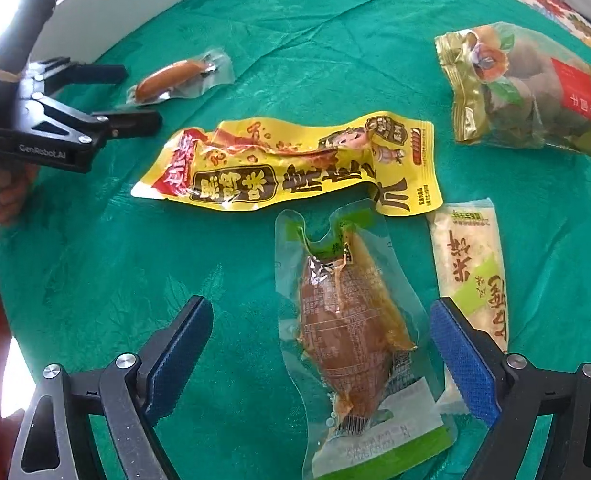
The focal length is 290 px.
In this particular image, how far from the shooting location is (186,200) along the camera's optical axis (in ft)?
0.449

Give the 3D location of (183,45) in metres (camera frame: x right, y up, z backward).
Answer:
(-0.110, 0.179, -0.217)

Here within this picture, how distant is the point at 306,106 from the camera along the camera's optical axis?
166 mm

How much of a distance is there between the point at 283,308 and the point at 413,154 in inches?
3.95

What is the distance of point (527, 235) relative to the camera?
12.1 cm

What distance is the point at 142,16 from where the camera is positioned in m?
0.250

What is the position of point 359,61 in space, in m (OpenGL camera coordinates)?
(0.045, 0.128, -0.180)

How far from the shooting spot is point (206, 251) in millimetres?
138

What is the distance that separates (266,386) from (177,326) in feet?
0.154

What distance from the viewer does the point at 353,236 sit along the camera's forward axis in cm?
12.7

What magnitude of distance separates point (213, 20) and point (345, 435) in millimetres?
346

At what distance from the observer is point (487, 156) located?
0.141m

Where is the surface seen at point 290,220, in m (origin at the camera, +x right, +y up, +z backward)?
(-0.003, 0.009, -0.139)

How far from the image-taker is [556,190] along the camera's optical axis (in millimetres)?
127

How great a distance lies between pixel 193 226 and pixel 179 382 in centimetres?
8.2

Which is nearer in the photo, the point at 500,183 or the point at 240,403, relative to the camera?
the point at 240,403

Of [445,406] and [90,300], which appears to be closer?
[445,406]

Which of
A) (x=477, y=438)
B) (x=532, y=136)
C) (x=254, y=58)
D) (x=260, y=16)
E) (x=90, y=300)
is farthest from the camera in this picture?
(x=260, y=16)

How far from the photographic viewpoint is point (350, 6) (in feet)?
0.708

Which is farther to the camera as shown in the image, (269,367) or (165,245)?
(165,245)

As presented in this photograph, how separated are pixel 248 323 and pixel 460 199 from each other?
0.120m

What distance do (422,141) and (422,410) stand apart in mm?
134

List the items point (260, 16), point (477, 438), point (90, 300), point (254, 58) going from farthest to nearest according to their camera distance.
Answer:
point (260, 16) > point (254, 58) > point (90, 300) > point (477, 438)
